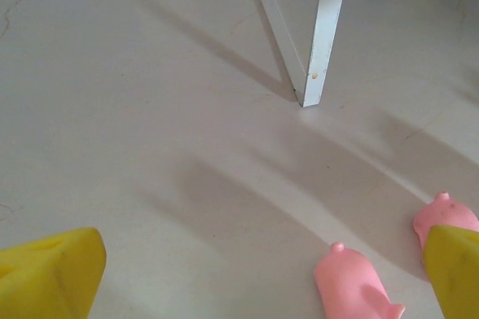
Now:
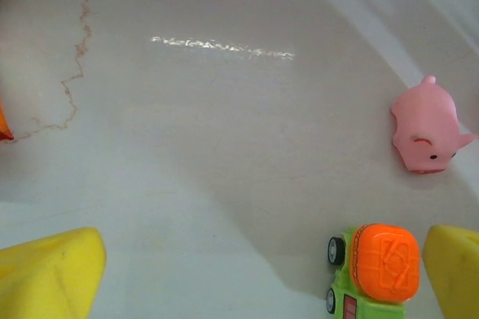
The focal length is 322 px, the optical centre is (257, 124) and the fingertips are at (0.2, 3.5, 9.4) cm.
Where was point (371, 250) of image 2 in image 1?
out of view
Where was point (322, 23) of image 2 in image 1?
[222, 199]
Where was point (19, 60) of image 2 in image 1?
out of view
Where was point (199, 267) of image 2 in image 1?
out of view
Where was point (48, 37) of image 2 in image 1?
out of view
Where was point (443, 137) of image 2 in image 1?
[372, 314]
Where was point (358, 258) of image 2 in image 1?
out of view
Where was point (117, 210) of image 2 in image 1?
out of view
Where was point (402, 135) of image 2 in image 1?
[330, 318]
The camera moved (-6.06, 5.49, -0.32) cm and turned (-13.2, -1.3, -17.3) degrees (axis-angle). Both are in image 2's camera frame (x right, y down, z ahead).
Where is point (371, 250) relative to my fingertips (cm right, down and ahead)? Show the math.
Match in image 1: out of view, so can't triangulate
Depth by eye ≈ 12.8 cm
Right of the camera = (x - centre x) * depth / focal length = (371 - 257) * 12.8 / 322 = 4.5 cm
Down from the camera = (y - centre y) * depth / focal length = (250 - 124) * 12.8 / 322 = 5.0 cm
From the fingertips = (right, down, depth) - fingertips = (4.5, 5.0, 12.8) - (0.2, 3.5, 9.4) = (4.3, 1.5, 3.4) cm
If I closed now, would that point be between the fingertips? no
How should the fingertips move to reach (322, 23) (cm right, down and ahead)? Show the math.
Match in image 1: (222, 199)
Lens distortion: small
With the camera's turn undone = (222, 199) rotated by (13.2, 1.3, 17.3) degrees = (221, 112)
Shift in x = 221 - 322 = -101 px
Pixels from centre = 221 - 257 = -36 px
Depth = (focal length * move right - pixels from centre * move ahead) / shift = (322 * (-6.06) - (-36) * (-0.32)) / (-101) = (-1951.32 - 11.52) / (-101) = -1962.84 / (-101) = 19.4 cm
Right of the camera = (x - centre x) * depth / focal length = (322 - 257) * 19.4 / 322 = 3.9 cm
Down from the camera = (y - centre y) * depth / focal length = (23 - 124) * 19.4 / 322 = -6.1 cm
From the fingertips = (right, down, depth) - fingertips = (3.9, -6.1, 19.4) - (0.2, 3.5, 9.4) = (3.7, -9.6, 10.0) cm
If I closed now, would that point be between the fingertips? no
